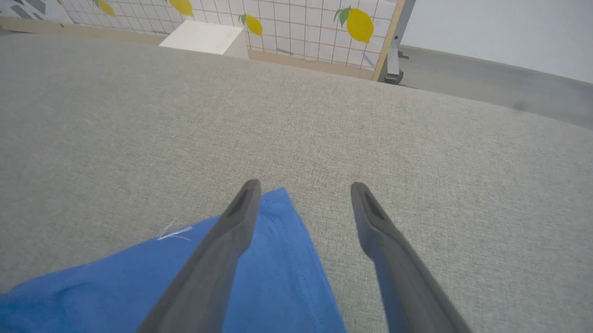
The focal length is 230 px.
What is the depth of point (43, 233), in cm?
16.7
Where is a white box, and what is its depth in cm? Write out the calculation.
Pixel: (203, 37)
Endpoints: (172, 32), (245, 43)
Size in the image = sqrt((245 - 172)^2 + (43 - 32)^2) = 74 px
True size ≈ 24.3 cm
Depth = focal length * true size / size in the image = 230 * 24.3 / 74 = 75.5 cm
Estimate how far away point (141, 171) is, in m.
0.197
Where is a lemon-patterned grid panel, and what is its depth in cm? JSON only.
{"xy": [301, 32], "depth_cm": 72.1}
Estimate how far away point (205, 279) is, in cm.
6.5
